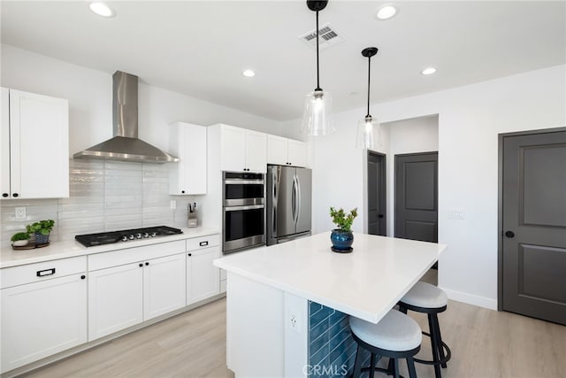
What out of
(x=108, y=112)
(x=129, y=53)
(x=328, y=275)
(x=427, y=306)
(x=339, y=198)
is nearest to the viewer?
(x=328, y=275)

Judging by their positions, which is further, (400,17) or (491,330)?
(491,330)

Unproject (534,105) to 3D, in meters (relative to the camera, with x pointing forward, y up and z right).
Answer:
(2.85, 0.90, 2.74)

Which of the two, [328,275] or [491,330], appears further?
[491,330]

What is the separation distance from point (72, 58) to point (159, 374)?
9.71ft

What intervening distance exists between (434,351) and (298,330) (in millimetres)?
1194

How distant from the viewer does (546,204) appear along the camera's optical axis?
2.83 meters

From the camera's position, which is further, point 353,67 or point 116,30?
point 353,67

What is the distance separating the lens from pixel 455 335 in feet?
8.43

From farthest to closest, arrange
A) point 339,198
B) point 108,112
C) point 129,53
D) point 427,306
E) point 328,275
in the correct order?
point 339,198 > point 108,112 > point 129,53 > point 427,306 > point 328,275

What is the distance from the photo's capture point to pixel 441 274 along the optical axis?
3465mm

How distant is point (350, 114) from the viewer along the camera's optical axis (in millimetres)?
4266

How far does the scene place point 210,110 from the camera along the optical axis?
12.8ft

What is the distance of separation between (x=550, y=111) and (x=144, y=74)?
440 cm

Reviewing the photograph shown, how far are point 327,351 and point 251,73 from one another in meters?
2.67

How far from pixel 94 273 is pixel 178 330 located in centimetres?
99

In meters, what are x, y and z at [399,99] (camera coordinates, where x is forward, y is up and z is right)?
(3.76, 1.28, 1.67)

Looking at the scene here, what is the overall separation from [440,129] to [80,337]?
4500 mm

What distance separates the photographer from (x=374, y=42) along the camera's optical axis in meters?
2.25

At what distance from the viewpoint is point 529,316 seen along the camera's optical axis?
292 centimetres

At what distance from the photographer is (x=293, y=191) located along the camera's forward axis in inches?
165

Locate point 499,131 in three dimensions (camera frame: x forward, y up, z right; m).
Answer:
(3.06, 0.67, 2.52)

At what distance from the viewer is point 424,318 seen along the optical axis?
291 centimetres
